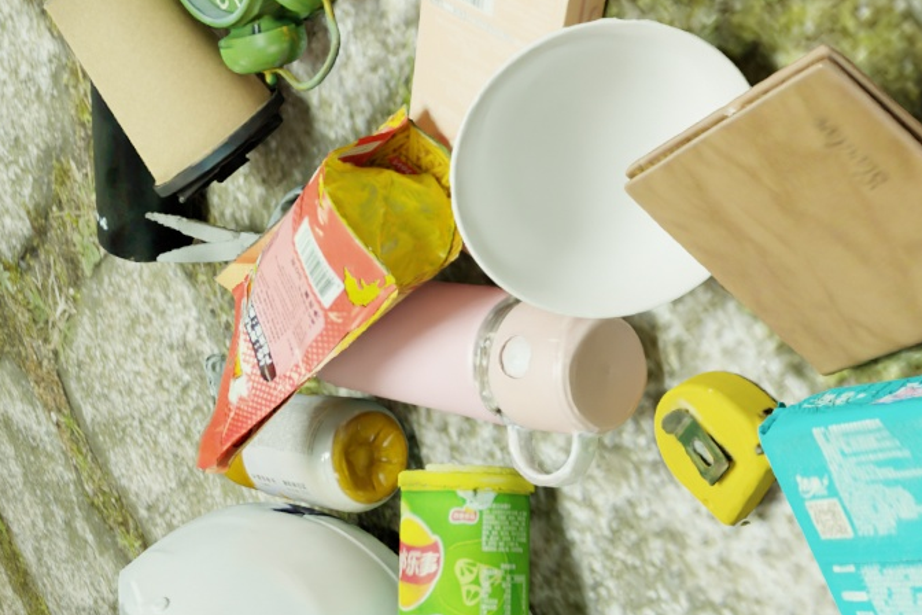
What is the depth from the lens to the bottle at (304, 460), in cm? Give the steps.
Edge pixels: (236, 450), (396, 489)
Real span parallel to the image plane ≈ 10.6 cm
Span in the image = √((396 - 236)² + (489 - 450)²) = 165 px
Focal length ≈ 1260 px
Distance = focal length × real span / span in the image = 1260 × 10.6 / 165 = 80.9 cm
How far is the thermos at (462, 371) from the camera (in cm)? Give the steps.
Edge pixels: (391, 309), (625, 421)
Real span parallel to the image plane ≈ 12.9 cm
Span in the image = √((625 - 391)² + (421 - 309)²) = 259 px
Distance = focal length × real span / span in the image = 1260 × 12.9 / 259 = 62.8 cm
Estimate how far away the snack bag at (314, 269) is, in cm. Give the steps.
Edge pixels: (197, 457), (455, 220)
Real span parallel to the image plane ≈ 17.8 cm
Span in the image = √((455 - 197)² + (457 - 220)²) = 350 px
Distance = focal length × real span / span in the image = 1260 × 17.8 / 350 = 64.1 cm
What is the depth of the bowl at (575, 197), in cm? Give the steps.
Edge pixels: (598, 19), (598, 319)
Real span parallel to the image plane ≈ 11.9 cm
Span in the image = 319 - 19 = 300 px
Distance = focal length × real span / span in the image = 1260 × 11.9 / 300 = 50.0 cm
